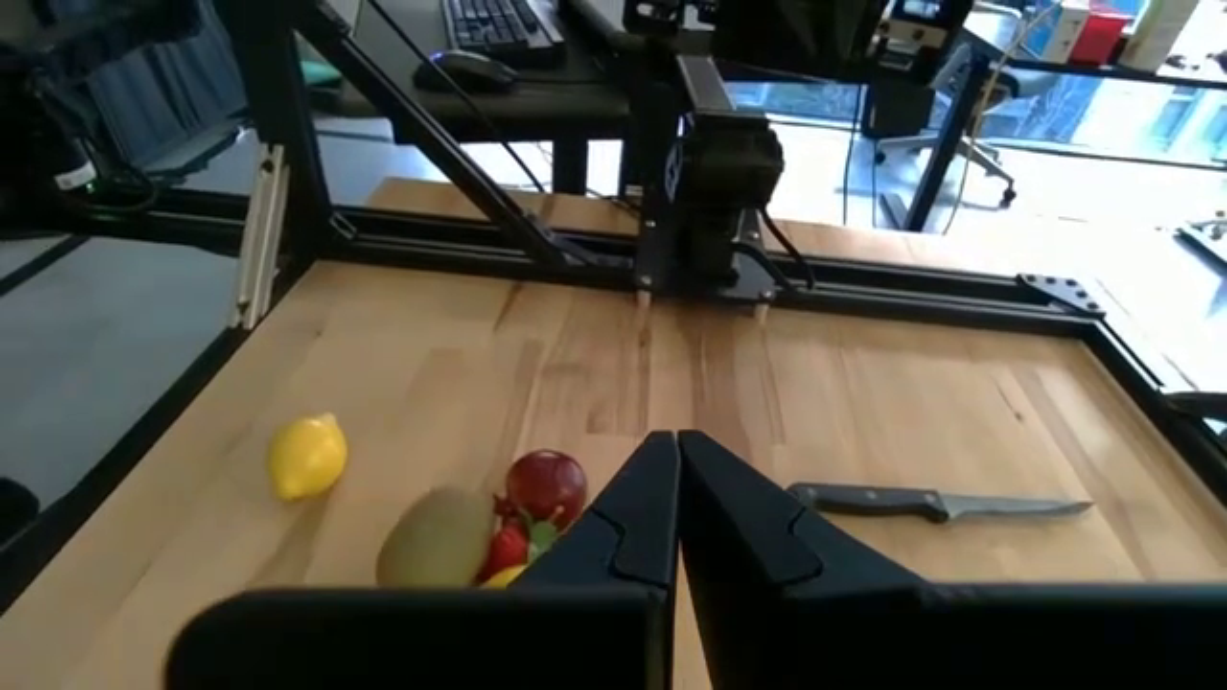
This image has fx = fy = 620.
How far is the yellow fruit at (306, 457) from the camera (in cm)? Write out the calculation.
Actual span ~ 4.4 cm
Edge pixels: (298, 421), (316, 494)
Span in pixels = sqrt((316 - 298)**2 + (494 - 421)**2) = 75 px
Distance from the camera = focal length * actual span / span in pixels = 620 * 4.4 / 75 = 36.4 cm
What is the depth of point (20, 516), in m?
0.352
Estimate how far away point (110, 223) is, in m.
0.576
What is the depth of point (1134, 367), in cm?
52.0
